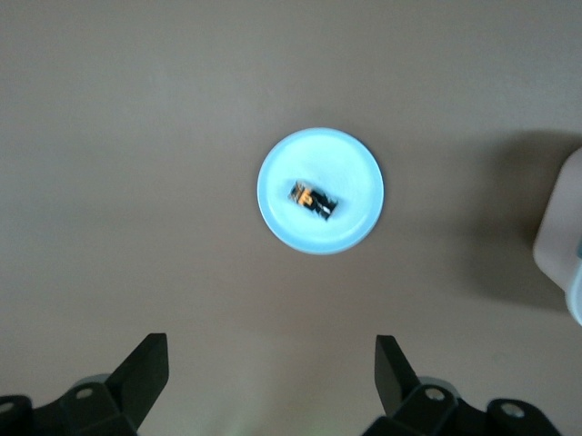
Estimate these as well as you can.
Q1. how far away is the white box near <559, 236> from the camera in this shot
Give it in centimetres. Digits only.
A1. 43.5

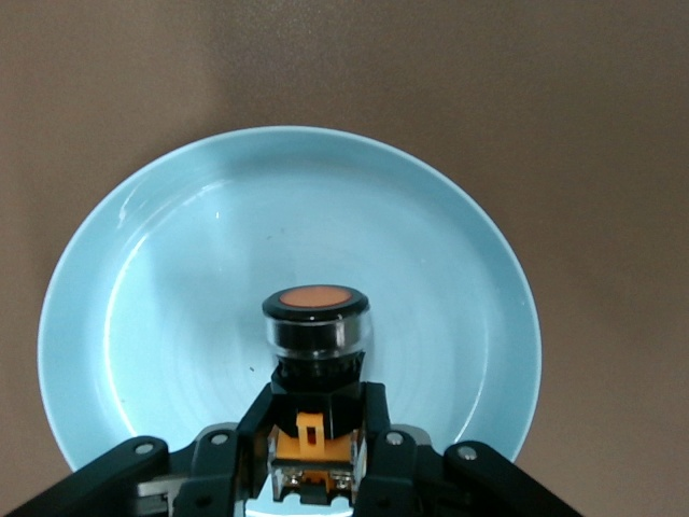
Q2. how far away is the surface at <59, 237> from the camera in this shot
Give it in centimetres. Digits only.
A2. 15.8

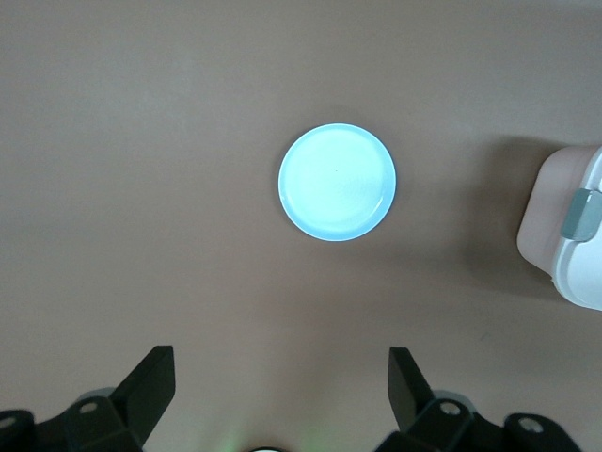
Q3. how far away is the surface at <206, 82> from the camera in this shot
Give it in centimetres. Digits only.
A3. 55.6

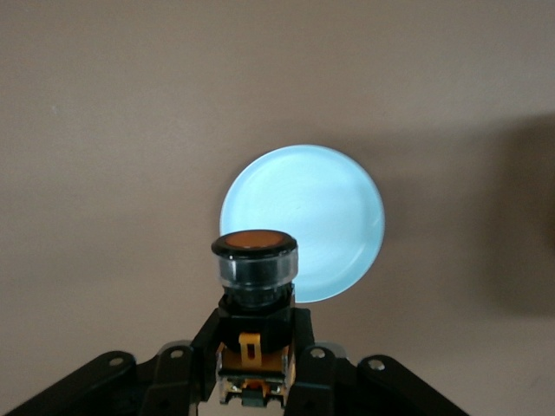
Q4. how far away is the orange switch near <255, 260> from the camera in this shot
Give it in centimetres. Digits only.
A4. 12.3

